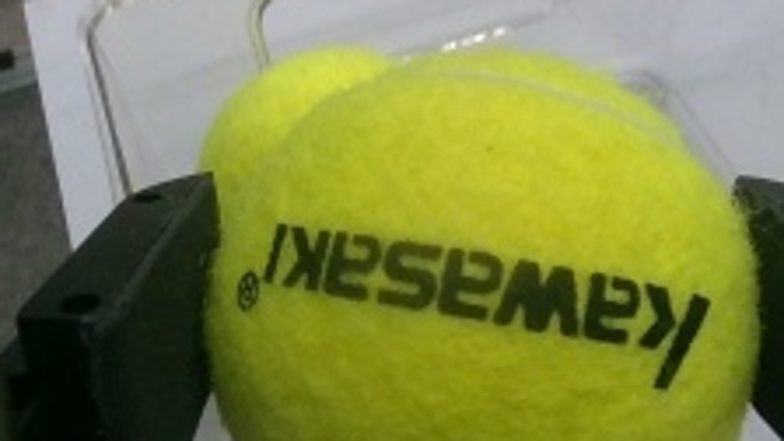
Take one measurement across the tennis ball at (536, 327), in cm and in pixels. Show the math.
Actual span ~ 6.8 cm
Edges: (208, 327), (757, 327)
Apparent span = 757 - 208 = 549 px
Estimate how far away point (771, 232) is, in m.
0.098
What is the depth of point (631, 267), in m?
0.082
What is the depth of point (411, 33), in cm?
25.0
